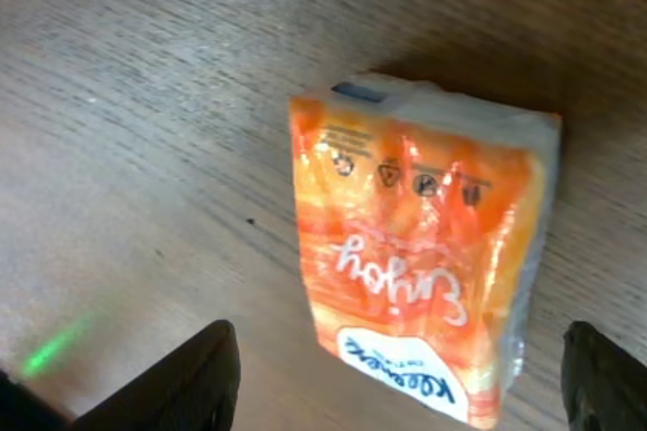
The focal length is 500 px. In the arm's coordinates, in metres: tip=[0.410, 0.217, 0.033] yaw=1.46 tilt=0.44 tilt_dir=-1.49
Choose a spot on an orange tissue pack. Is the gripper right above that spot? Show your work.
Orange tissue pack: at (422, 252)
Going straight down, the gripper lands at: (411, 318)
Gap right in the picture ≈ 0.001 m
Gap up in the picture ≈ 0.016 m
Picture right, in the arm's axes = (cos(yaw), sin(yaw)) = (cos(1.46), sin(1.46)) = (0.111, 0.994)
Picture up, in the arm's axes = (-sin(yaw), cos(yaw)) = (-0.994, 0.111)
Move = gap right × picture right + gap up × picture up = 0.001 × (0.111, 0.994) + 0.016 × (-0.994, 0.111) = (-0.016, 0.003) m
Target = tip + move = (0.410, 0.217) + (-0.016, 0.003) = (0.394, 0.220) m
Length of the move = √((-0.016)² + 0.003²) = 0.016 m
Lined up (within 0.02 m)? 0.016 < 0.02, so yes
